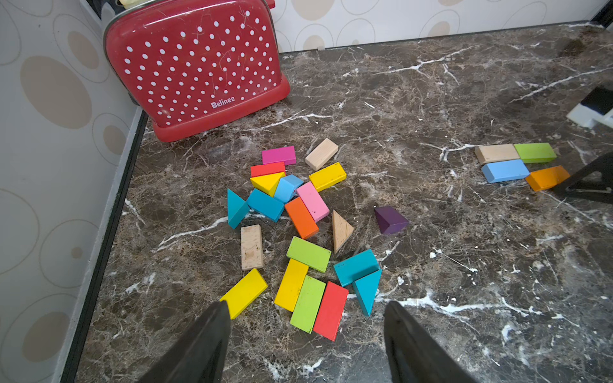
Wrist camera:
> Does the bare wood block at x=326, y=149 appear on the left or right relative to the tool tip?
right
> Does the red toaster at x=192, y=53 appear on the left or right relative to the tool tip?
left
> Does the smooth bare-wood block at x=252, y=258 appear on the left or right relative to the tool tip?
left
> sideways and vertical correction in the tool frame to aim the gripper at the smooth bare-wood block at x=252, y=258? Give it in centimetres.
left: 7.5, down: 13.5
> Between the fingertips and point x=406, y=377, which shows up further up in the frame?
the fingertips
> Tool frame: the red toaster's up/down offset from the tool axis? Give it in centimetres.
up: 11.6
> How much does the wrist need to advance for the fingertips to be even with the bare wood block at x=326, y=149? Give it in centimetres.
31.9
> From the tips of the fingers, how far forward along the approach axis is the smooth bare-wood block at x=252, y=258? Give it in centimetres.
17.5
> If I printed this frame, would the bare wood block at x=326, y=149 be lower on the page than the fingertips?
no
